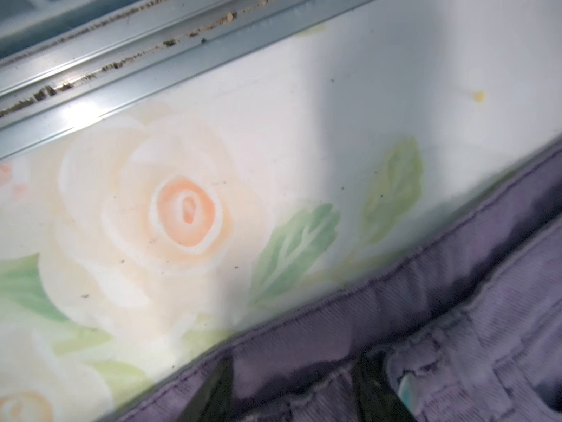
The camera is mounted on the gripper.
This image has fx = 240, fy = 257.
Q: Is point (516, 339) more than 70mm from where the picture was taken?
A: yes
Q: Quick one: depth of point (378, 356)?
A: It's roughly 91mm from the lens.
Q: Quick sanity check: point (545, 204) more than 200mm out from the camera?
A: no
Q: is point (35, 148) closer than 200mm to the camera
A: yes
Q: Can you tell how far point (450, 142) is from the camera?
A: The camera is 103mm from point (450, 142).
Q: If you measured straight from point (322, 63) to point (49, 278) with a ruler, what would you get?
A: About 130mm.
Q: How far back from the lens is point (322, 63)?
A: 98mm.
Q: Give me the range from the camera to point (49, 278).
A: Point (49, 278) sits about 92mm away.
